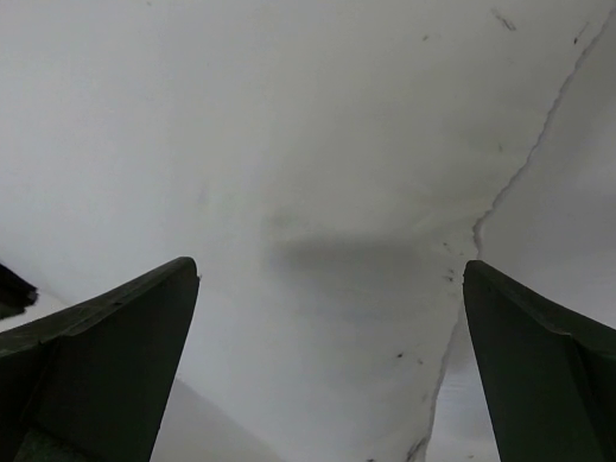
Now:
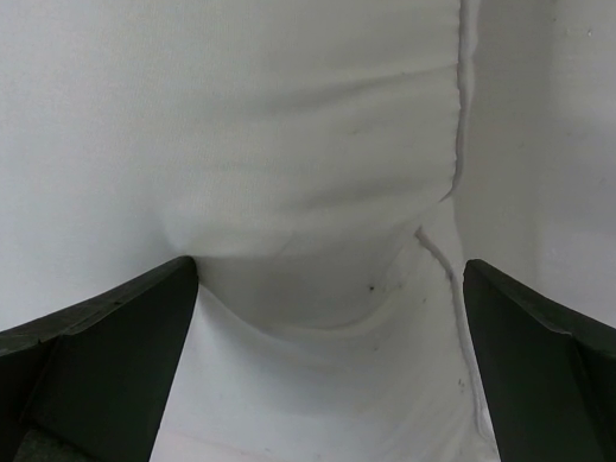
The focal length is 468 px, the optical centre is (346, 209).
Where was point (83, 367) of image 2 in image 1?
on the gripper
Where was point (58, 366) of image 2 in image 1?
on the gripper
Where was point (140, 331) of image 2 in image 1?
on the gripper
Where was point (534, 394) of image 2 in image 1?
on the gripper
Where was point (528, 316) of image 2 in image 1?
on the gripper
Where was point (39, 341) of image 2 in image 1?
on the gripper
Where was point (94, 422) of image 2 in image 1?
on the gripper
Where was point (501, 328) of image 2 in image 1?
on the gripper
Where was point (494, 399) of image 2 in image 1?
on the gripper
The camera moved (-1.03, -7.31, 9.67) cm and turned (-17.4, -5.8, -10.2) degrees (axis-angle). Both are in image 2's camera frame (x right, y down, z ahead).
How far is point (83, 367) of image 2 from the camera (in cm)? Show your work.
In image 1: it moves with the camera, so can't triangulate
Depth ≈ 8.6 cm
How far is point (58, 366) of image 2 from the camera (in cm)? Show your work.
In image 1: it moves with the camera, so can't triangulate
Depth ≈ 7.9 cm
